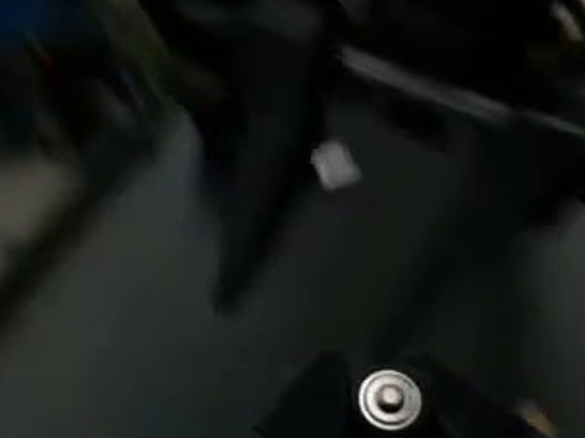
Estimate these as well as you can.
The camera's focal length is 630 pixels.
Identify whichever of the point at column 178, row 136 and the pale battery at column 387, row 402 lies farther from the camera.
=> the point at column 178, row 136
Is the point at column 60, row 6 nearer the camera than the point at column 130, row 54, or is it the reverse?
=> the point at column 130, row 54
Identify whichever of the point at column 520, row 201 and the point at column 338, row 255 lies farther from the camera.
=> the point at column 338, row 255
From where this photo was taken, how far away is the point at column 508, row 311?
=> 36.6 centimetres
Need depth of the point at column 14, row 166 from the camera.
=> 267.7 centimetres
